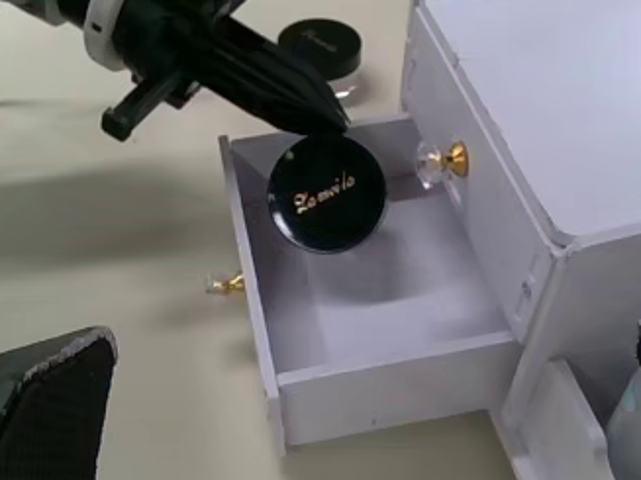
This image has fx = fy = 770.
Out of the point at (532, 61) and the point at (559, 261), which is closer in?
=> point at (559, 261)
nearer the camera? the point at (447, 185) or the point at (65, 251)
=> point at (447, 185)
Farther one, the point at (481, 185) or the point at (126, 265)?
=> point at (126, 265)
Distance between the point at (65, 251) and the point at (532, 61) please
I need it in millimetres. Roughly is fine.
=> 241
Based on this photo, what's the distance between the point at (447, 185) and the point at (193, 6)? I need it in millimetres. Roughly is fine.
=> 131
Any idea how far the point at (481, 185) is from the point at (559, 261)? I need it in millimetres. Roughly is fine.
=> 60
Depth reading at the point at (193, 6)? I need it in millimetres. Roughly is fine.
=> 327
